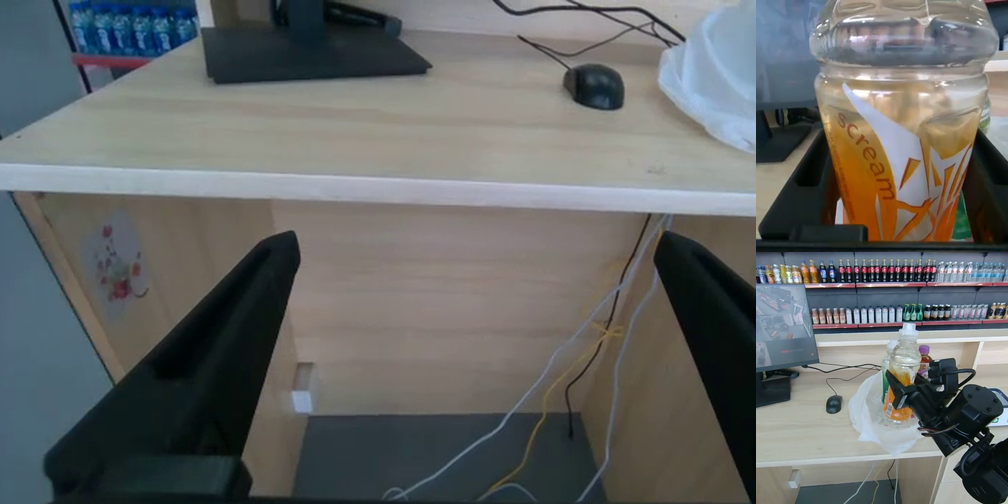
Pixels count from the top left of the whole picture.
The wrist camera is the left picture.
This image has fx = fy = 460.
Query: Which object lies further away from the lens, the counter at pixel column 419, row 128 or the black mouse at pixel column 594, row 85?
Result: the black mouse
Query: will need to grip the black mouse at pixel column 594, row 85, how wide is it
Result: 60 mm
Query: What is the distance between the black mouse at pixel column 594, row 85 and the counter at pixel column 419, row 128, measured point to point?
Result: 198 mm
